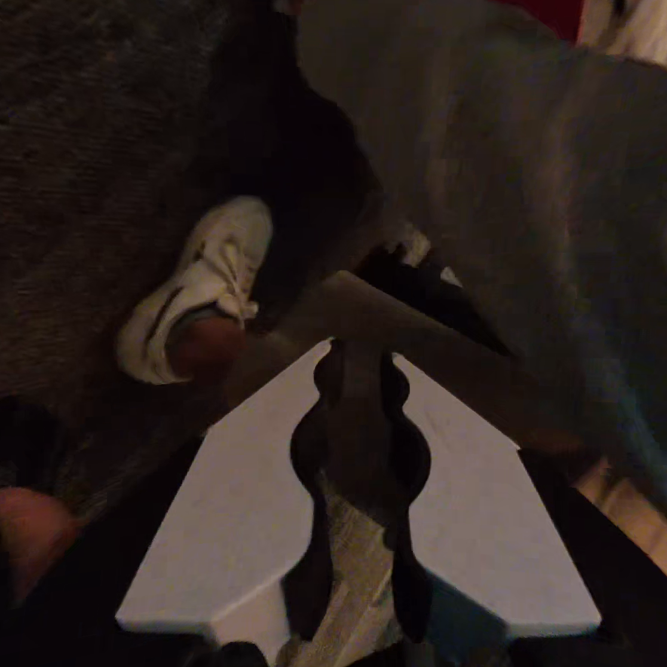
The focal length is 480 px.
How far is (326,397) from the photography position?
0.388ft

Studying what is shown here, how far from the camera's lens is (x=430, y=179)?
0.959 ft

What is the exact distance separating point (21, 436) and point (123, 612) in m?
0.53

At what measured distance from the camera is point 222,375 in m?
0.58

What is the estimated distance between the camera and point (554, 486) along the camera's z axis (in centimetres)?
8.0

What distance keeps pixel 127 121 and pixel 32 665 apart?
0.60 meters

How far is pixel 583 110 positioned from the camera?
0.25m

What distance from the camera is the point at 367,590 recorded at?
1.44 metres

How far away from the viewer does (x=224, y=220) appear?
0.66 metres

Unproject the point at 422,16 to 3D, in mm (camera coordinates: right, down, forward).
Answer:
(56, -183, 312)

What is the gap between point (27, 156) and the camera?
19.91 inches

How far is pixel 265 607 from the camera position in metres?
0.06

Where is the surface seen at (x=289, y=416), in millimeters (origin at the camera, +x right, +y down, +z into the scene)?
(-9, 19, 102)

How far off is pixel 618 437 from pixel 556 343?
54mm

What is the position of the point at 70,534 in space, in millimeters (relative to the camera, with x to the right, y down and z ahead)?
(-129, 102, 239)
